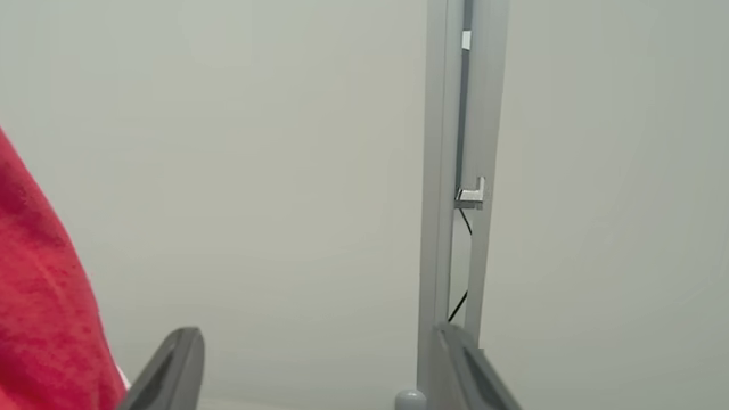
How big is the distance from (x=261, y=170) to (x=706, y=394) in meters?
0.54

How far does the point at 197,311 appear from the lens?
2.261 ft

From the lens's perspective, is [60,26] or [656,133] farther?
[60,26]

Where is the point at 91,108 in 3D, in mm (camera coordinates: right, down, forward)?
(-324, -114, 662)

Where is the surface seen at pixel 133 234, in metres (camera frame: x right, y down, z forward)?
(-0.291, 0.035, 0.686)

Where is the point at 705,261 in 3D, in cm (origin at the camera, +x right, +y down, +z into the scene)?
(33.6, 5.8, 58.5)

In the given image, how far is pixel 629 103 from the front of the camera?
0.58 metres

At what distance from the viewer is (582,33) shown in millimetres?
574

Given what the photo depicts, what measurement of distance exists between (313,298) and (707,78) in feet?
1.46

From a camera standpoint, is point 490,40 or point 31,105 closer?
point 490,40

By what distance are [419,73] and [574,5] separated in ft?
0.49

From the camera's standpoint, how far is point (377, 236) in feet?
2.10

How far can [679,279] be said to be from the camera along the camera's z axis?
59.3 cm

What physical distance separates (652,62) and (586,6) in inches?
3.14

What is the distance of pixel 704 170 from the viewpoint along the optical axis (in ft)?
1.88

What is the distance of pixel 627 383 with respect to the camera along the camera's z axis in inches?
24.47

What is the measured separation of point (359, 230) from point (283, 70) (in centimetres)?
19.1

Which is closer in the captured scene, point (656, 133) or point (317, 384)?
point (656, 133)

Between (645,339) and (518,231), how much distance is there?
0.18m

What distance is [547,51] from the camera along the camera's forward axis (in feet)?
1.92

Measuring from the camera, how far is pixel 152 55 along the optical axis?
63.9cm
